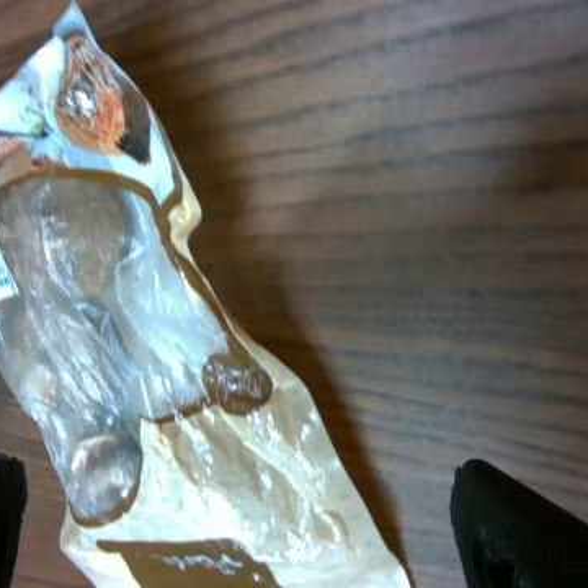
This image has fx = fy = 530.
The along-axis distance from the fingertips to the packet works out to 8.3 centimetres.
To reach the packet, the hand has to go left.
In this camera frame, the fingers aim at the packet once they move up.
